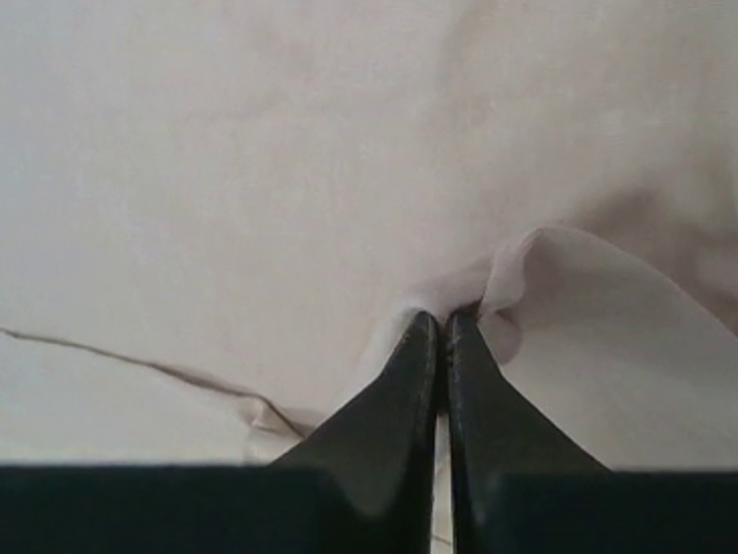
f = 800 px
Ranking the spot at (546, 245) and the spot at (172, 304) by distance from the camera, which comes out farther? the spot at (172, 304)
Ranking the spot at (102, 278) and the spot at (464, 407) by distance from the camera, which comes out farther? the spot at (102, 278)
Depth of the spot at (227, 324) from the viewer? roughly 29.6cm
